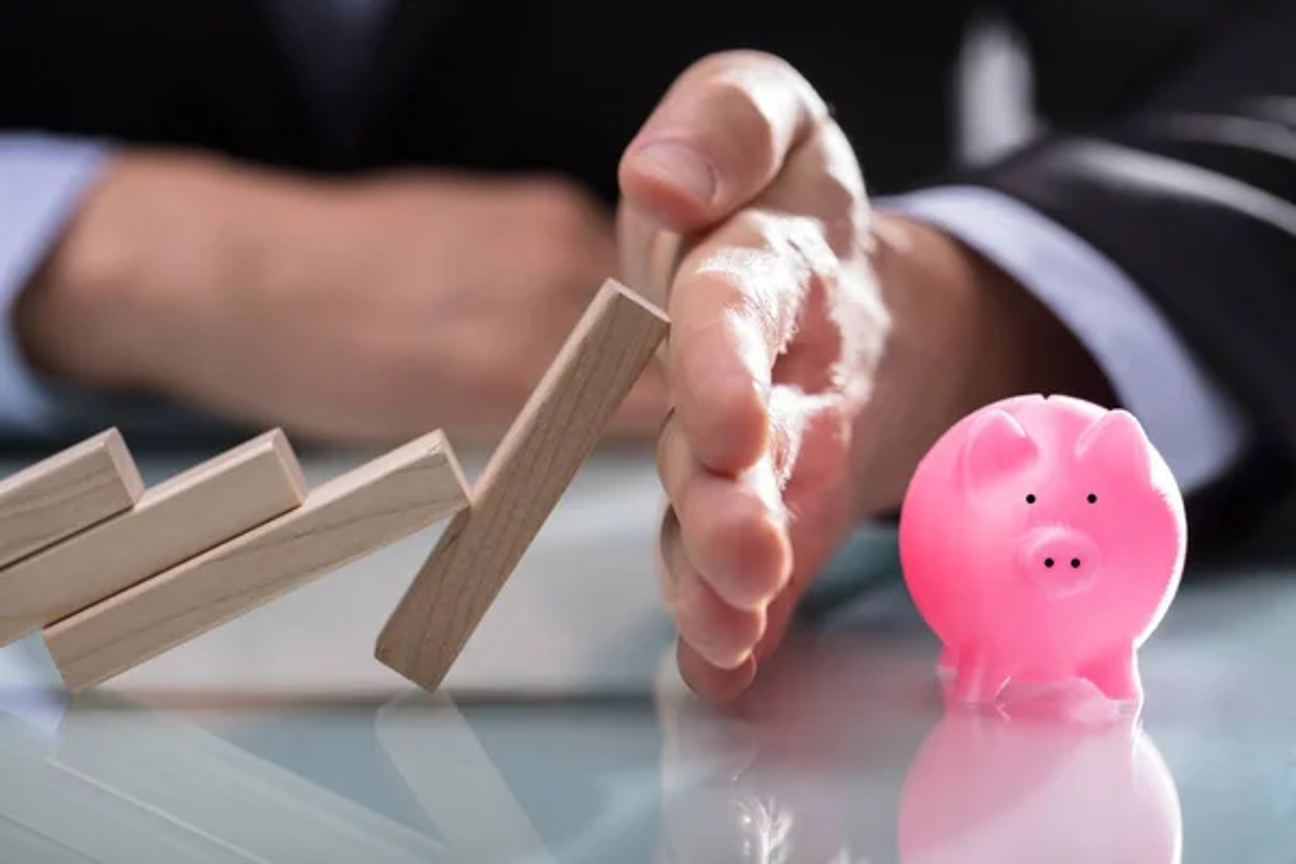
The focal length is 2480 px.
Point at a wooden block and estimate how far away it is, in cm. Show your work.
Position in the image: (262, 562)
Edge pixels: (59, 666), (456, 463)
Size in the image = sqrt((456 - 59)^2 + (666 - 463)^2) = 446 px
True size: about 7.4 cm
Depth = focal length * true size / size in the image = 2480 * 7.4 / 446 = 41.1 cm
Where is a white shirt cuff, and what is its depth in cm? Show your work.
Position in the image: (1098, 325)
Edge pixels: (955, 186), (1236, 454)
Size in the image = sqrt((1236 - 955)^2 + (454 - 186)^2) = 388 px
True size: about 8.1 cm
Depth = focal length * true size / size in the image = 2480 * 8.1 / 388 = 51.8 cm
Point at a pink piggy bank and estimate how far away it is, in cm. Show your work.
Position in the image: (1044, 545)
Edge pixels: (1033, 683), (1055, 396)
Size in the image = sqrt((1055 - 1033)^2 + (683 - 396)^2) = 288 px
True size: about 4.8 cm
Depth = focal length * true size / size in the image = 2480 * 4.8 / 288 = 41.3 cm
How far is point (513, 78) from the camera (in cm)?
76.2
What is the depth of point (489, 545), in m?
0.410
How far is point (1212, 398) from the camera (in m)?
0.526
